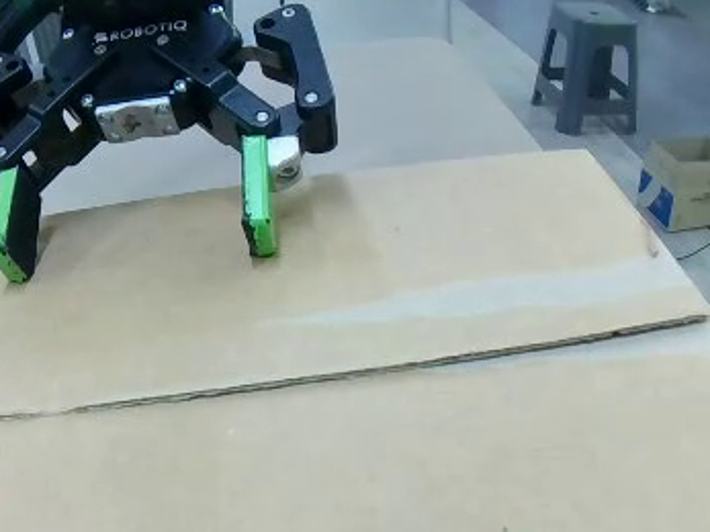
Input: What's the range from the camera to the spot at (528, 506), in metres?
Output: Somewhere near 0.150 metres.
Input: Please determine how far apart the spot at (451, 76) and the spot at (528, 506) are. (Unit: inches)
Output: roughly 22.1 inches
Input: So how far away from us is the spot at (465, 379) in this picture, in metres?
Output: Its depth is about 0.185 metres.
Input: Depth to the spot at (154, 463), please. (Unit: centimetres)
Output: Close to 17.0 centimetres.
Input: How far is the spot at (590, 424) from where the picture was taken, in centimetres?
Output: About 16.9 centimetres.
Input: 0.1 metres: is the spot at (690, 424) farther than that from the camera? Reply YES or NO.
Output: YES
